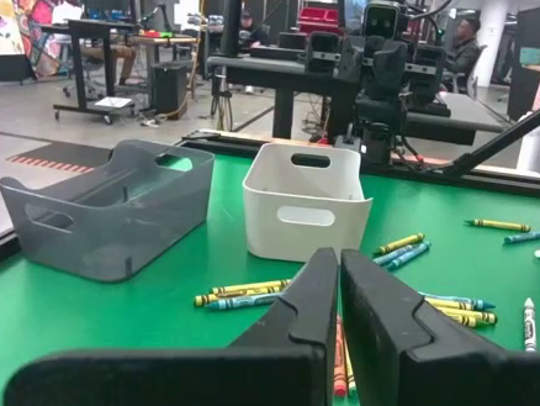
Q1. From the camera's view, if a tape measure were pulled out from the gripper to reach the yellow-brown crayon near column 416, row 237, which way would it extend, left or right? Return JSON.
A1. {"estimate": "right"}

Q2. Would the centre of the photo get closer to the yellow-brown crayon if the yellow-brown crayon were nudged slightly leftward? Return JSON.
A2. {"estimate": "yes"}

